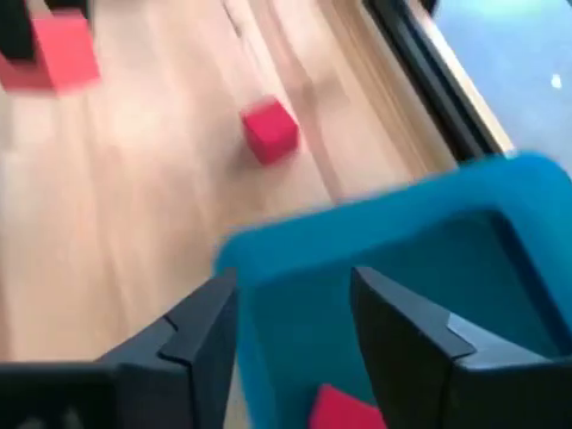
Prompt: Aligning with the red block at (269, 124). Lateral correction? Vertical correction?
(1) 0.5 centimeters to the left; 2.2 centimeters down
(2) 0.5 centimeters to the left; 2.2 centimeters up
Response: (2)

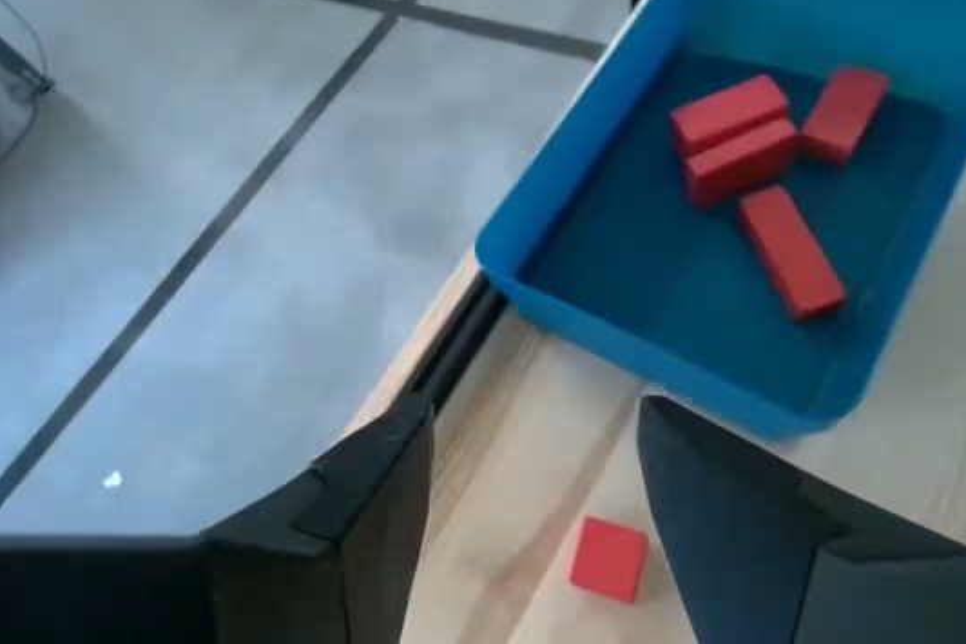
Prompt: Aligning with the red cube at (611, 545). Lateral correction? Vertical correction?
(1) 4.2 centimeters to the left; 12.5 centimeters down
(2) 4.2 centimeters to the left; 12.5 centimeters up
(3) 4.2 centimeters to the right; 12.5 centimeters down
(4) 4.2 centimeters to the right; 12.5 centimeters up
Response: (3)

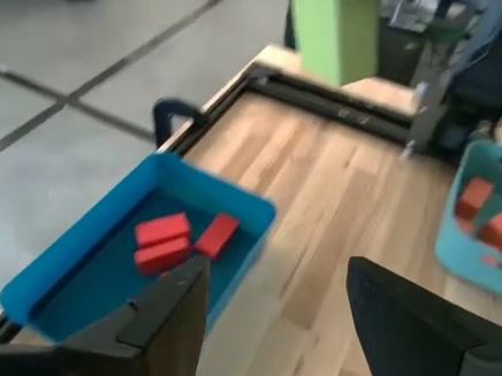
Prompt: Aligning with the rectangular blue plastic tray at (81, 281). Lateral correction? Vertical correction?
(1) 20.8 centimeters to the right; 16.9 centimeters up
(2) 20.8 centimeters to the left; 16.9 centimeters down
(3) 20.8 centimeters to the right; 16.9 centimeters down
(4) 20.8 centimeters to the left; 16.9 centimeters up
Response: (2)

